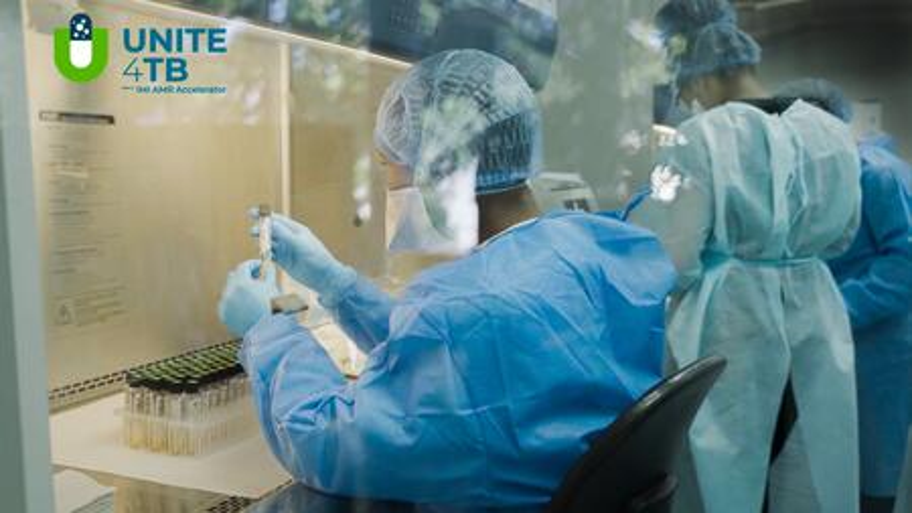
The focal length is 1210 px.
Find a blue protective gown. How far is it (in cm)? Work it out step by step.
Location: (473, 368)
Edges: (270, 445), (671, 282)
Size in the image = sqrt((671 - 270)**2 + (445 - 282)**2) = 433 px
Real size ~ 58.6 cm
Distance from the camera = focal length * real size / size in the image = 1210 * 58.6 / 433 = 163.8 cm
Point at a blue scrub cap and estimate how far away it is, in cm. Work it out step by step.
Location: (463, 120)
Edges: (380, 106), (540, 134)
Size in the image = sqrt((540 - 380)**2 + (134 - 106)**2) = 162 px
Real size ~ 24.7 cm
Distance from the camera = focal length * real size / size in the image = 1210 * 24.7 / 162 = 184.5 cm
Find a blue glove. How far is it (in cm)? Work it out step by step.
Location: (307, 258)
Edges: (252, 209), (343, 290)
Size in the image = sqrt((343 - 252)**2 + (290 - 209)**2) = 122 px
Real size ~ 18.3 cm
Distance from the camera = focal length * real size / size in the image = 1210 * 18.3 / 122 = 181.5 cm
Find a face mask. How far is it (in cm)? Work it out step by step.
Location: (412, 226)
Edges: (390, 191), (432, 252)
Size in the image = sqrt((432 - 390)**2 + (252 - 191)**2) = 74 px
Real size ~ 11.5 cm
Distance from the camera = focal length * real size / size in the image = 1210 * 11.5 / 74 = 188.0 cm
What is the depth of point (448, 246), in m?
1.877
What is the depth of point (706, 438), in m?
2.431
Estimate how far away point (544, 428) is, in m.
1.639
